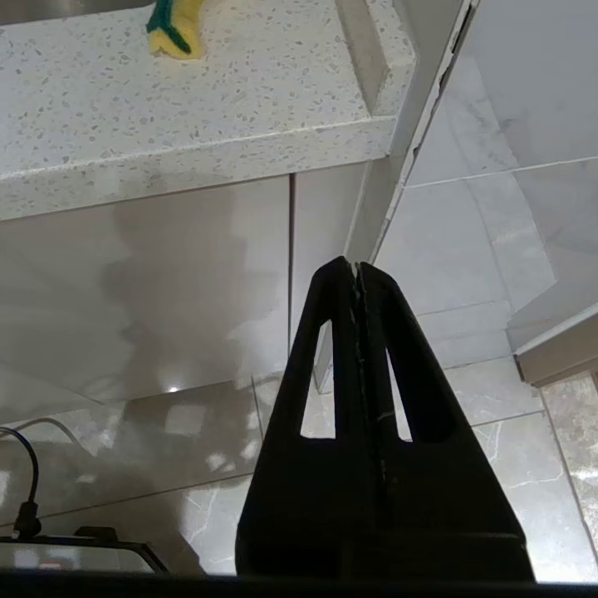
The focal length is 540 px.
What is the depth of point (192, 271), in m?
0.494
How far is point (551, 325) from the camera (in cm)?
95.5
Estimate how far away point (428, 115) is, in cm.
27.5
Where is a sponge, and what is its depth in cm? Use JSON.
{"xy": [173, 27], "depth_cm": 28.5}
